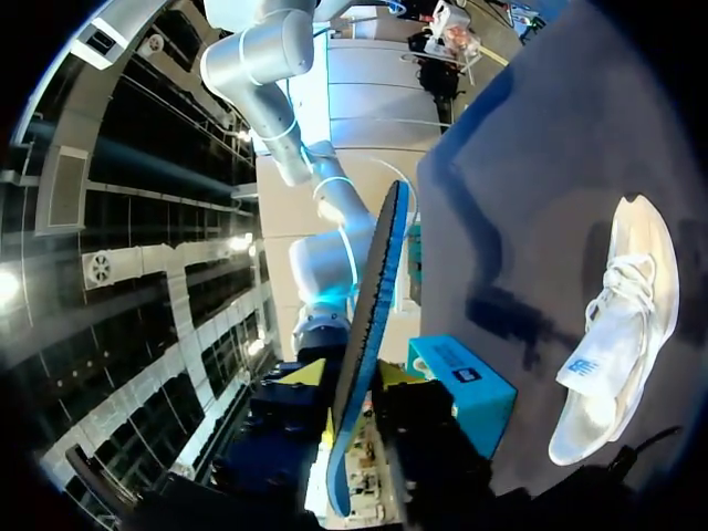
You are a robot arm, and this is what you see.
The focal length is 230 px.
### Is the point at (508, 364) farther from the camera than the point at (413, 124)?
No

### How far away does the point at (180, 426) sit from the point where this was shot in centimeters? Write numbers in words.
Two hundred ninety-nine centimetres

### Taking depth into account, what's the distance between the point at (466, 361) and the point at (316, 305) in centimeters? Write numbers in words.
Forty centimetres

